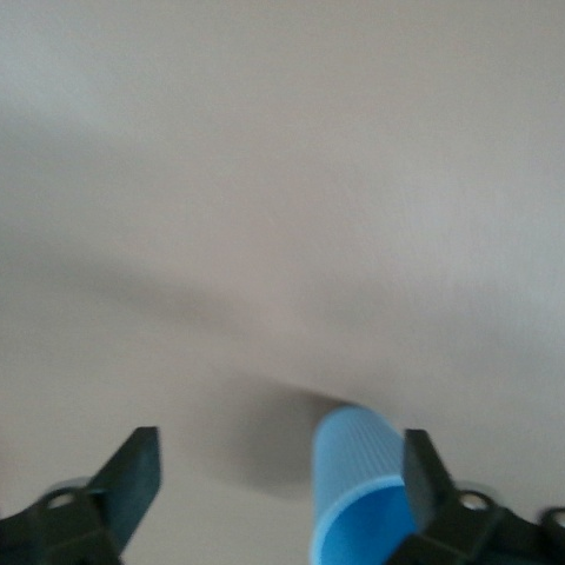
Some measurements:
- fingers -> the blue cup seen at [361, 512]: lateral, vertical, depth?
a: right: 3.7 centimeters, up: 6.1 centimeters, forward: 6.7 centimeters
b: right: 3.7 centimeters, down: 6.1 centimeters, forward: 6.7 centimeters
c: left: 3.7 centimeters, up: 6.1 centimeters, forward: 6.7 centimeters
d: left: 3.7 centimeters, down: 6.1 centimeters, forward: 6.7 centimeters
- b: right: 3.7 centimeters, down: 6.1 centimeters, forward: 6.7 centimeters
